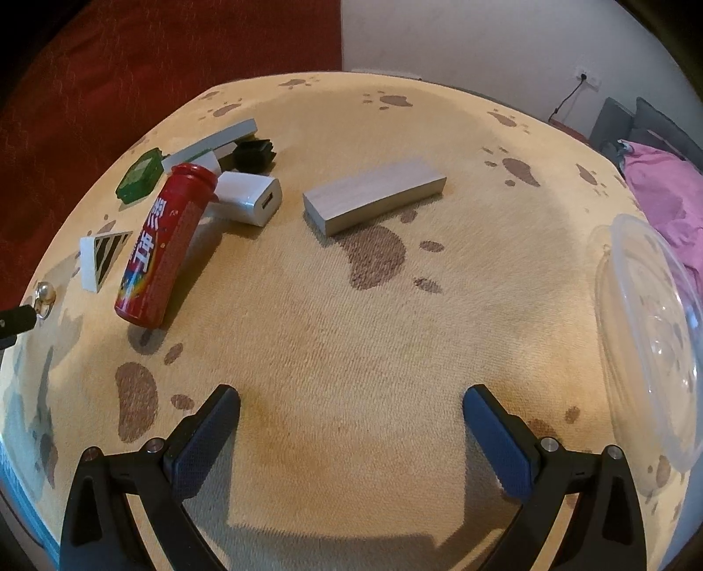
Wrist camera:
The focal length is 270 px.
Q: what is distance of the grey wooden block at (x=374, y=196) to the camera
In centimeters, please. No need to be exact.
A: Close to 14 cm.
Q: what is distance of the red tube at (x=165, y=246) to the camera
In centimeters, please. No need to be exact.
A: Close to 11 cm.
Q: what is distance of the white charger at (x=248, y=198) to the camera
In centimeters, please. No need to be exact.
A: Close to 14 cm.
